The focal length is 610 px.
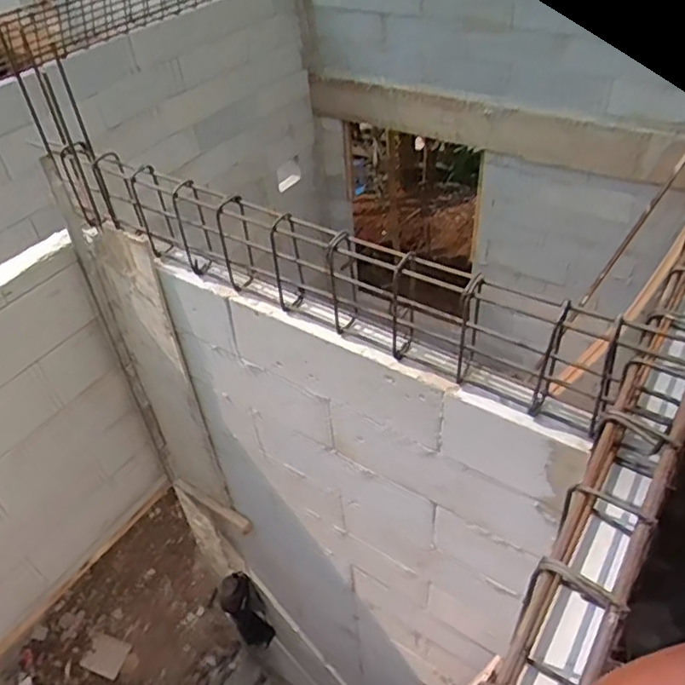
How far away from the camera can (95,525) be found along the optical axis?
2320 millimetres

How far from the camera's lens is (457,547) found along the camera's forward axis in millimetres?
1632

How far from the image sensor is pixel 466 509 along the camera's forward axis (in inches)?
58.50

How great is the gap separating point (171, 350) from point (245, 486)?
63.9cm

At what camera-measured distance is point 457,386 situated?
4.192 feet

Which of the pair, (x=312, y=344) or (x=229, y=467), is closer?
(x=312, y=344)

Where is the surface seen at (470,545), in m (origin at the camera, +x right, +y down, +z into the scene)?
(0.332, 0.526, 1.575)

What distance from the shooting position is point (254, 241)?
152.7 centimetres

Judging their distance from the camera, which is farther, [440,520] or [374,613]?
[374,613]

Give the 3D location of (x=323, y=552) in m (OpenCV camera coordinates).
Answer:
(-0.070, 0.765, 2.216)

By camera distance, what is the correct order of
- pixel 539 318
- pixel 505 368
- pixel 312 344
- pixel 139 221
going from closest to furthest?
1. pixel 539 318
2. pixel 505 368
3. pixel 312 344
4. pixel 139 221

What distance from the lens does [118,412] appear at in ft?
7.601

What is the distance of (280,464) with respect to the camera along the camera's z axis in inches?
78.99

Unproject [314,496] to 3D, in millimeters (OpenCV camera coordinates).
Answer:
(-91, 506, 2001)

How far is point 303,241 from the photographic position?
140.8 centimetres

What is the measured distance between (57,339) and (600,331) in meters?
1.652

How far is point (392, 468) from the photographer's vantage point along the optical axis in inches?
62.32

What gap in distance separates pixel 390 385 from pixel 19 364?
122.6 centimetres

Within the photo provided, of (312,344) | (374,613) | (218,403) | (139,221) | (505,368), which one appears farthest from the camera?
(374,613)

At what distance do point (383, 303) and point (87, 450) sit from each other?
1.438m

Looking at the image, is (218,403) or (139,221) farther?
(218,403)

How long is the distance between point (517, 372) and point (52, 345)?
1498 millimetres

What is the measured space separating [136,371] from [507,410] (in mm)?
1536
